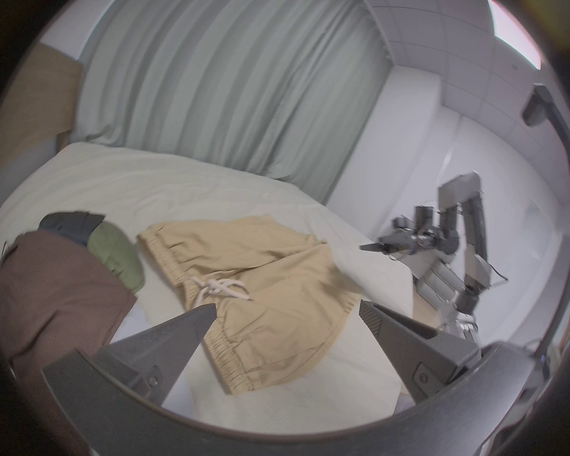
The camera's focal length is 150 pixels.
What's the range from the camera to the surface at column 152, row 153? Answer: 2.3 ft
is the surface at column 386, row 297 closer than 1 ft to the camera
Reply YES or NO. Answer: NO
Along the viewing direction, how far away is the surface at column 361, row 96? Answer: 4.7 ft
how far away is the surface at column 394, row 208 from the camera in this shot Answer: 7.0 ft
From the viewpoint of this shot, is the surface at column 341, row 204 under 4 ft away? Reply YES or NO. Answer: NO
